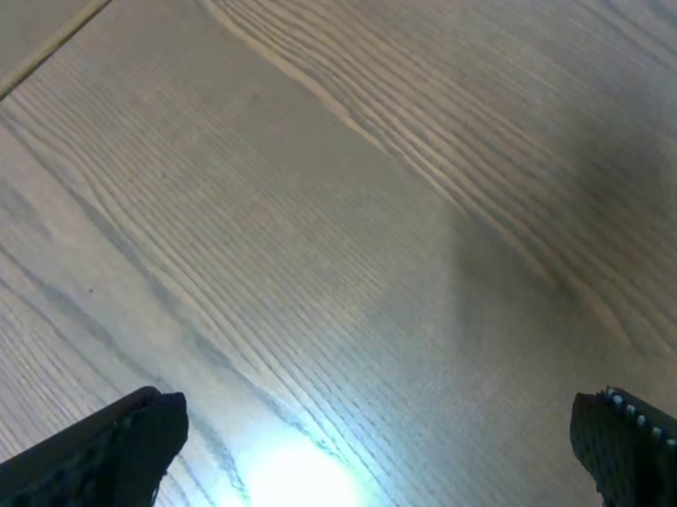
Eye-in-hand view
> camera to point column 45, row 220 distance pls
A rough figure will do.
Around 15 inches.
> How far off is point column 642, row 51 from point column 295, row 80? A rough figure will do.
Somewhere around 11 inches.
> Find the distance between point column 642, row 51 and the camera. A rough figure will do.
Depth: 13 inches.
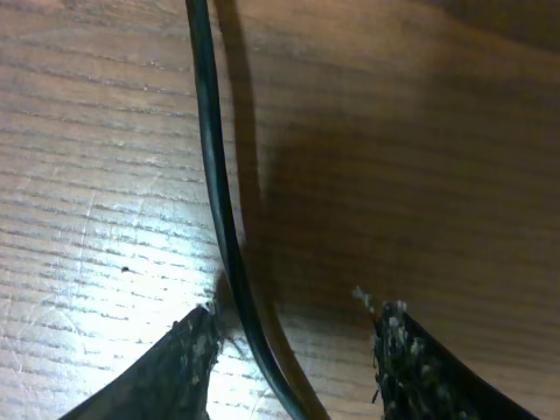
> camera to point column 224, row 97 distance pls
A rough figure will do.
Around 4 inches.
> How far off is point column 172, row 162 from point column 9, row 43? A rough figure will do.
Somewhere around 2 inches.
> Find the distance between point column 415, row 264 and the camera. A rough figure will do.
Depth: 4 inches.
